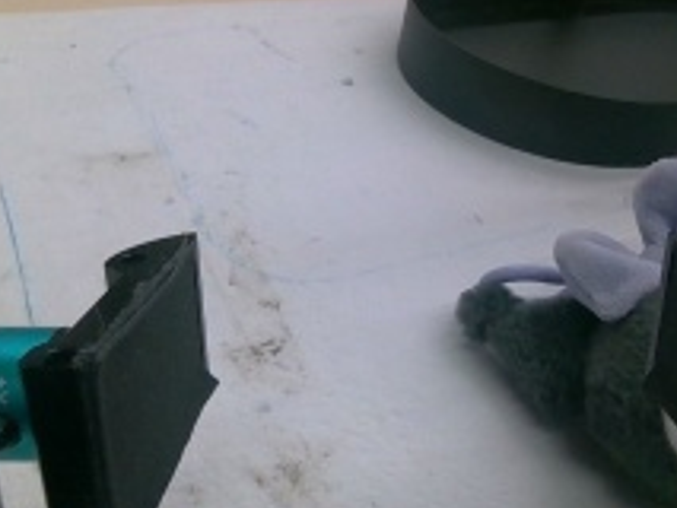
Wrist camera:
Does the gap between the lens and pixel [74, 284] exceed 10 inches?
nope
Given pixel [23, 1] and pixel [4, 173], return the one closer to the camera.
pixel [4, 173]
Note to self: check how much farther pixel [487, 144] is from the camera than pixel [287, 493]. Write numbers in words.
five inches
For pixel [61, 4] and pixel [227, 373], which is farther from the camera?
pixel [61, 4]
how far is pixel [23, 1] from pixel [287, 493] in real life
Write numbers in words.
eleven inches
